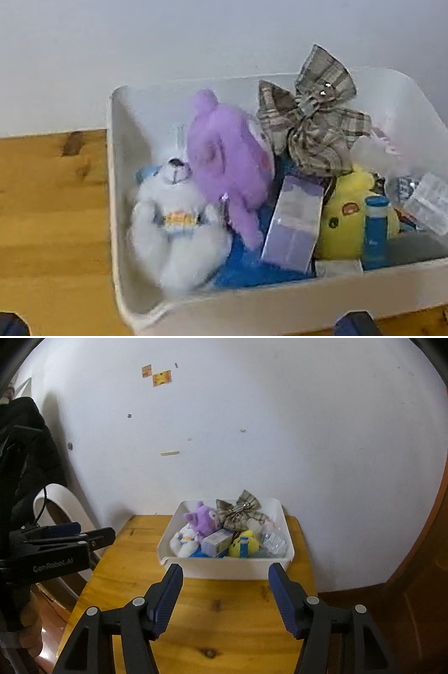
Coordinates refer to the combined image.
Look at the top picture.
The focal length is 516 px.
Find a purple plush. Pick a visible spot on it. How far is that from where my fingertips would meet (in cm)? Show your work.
Where the fingertips would meet: pixel (172, 319), depth ≈ 13.1 cm
Purple plush: pixel (228, 159), depth ≈ 37.1 cm
Forward = object depth − fingertip depth = 37.1 − 13.1 = 24.0 cm
Right of the fingertips ≈ 4.0 cm
Down from the fingertips ≈ -5.3 cm
Distance = √(forward² + right² + down²) = √(24.0² + 4.0² + (-5.3)²) = 24.9 cm
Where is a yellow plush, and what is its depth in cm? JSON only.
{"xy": [348, 224], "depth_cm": 38.0}
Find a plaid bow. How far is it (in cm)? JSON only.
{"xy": [311, 113], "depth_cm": 43.1}
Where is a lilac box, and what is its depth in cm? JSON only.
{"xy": [293, 219], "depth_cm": 34.2}
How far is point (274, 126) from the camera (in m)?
0.40
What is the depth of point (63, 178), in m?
0.48
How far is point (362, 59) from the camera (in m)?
0.46
